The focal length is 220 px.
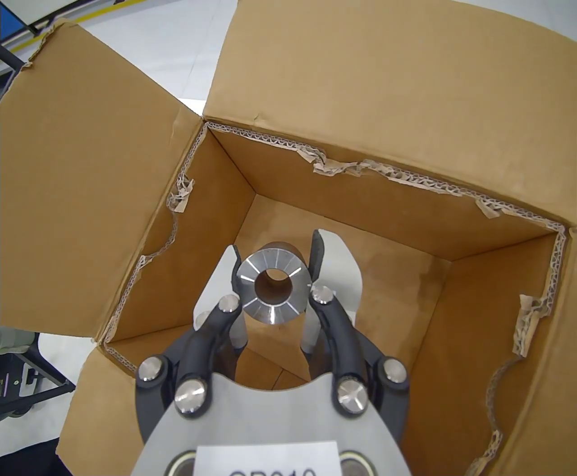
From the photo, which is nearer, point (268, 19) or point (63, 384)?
point (268, 19)

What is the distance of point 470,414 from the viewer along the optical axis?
0.15 m

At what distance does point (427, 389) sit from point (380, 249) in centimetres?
16.3

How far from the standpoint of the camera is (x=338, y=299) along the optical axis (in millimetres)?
92

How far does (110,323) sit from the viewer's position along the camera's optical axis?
0.20 metres

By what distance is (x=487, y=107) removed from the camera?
13.8 centimetres

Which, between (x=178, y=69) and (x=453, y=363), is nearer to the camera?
(x=453, y=363)

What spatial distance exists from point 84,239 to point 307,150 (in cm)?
19.0

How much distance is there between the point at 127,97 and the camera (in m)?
0.16

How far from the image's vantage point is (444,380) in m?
0.20

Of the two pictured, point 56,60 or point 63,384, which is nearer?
point 56,60

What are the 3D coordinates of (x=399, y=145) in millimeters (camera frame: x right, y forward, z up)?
(90, 158, 67)

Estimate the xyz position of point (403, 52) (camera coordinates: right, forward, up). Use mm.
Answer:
(95, 153, 139)

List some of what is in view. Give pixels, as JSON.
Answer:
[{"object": "metal cylinder", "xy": [273, 288]}]

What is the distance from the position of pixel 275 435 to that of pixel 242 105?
223mm

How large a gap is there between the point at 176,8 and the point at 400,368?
2397mm

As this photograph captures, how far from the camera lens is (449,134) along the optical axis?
0.15 metres

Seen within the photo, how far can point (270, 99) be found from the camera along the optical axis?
0.614 feet
